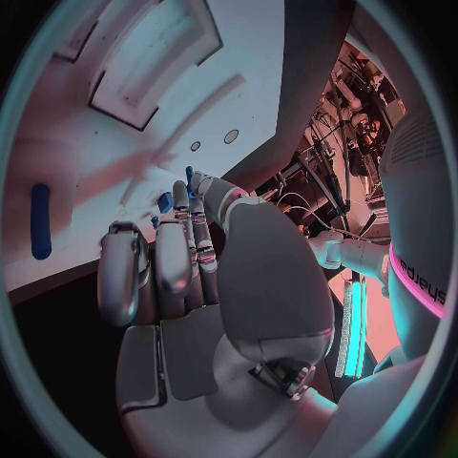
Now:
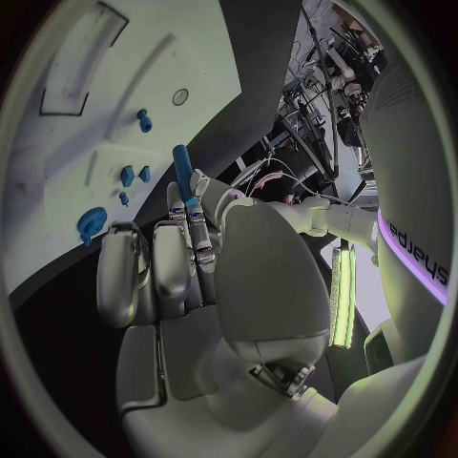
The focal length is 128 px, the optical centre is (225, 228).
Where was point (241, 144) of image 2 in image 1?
[261, 178]
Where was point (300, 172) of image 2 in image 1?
[312, 204]
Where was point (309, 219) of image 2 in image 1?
[324, 253]
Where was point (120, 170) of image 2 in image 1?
[159, 195]
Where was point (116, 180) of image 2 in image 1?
[153, 204]
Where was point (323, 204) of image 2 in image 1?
[337, 238]
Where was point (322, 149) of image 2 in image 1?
[334, 184]
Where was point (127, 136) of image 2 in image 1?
[175, 165]
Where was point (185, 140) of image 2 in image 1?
[220, 174]
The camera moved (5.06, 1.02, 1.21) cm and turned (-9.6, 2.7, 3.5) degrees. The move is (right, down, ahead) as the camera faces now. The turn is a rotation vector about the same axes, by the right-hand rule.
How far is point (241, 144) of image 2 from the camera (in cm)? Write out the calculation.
In image 1: (261, 178)
Lens distortion: too large to triangulate
Depth ~ 47.8 cm
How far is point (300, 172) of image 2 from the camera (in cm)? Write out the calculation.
In image 1: (312, 204)
Lens distortion: too large to triangulate
Depth ~ 138.1 cm
